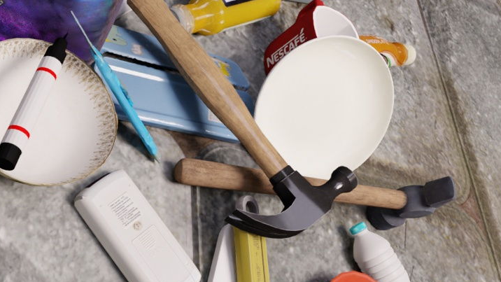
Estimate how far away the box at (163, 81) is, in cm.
71.6
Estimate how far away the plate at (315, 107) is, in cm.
75.6
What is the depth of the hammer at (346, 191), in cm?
71.2
